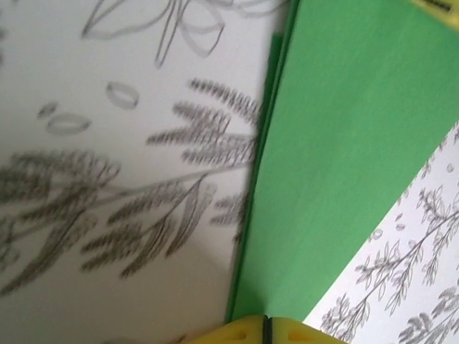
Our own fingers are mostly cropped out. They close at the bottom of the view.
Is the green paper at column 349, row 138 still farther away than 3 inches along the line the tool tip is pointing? No
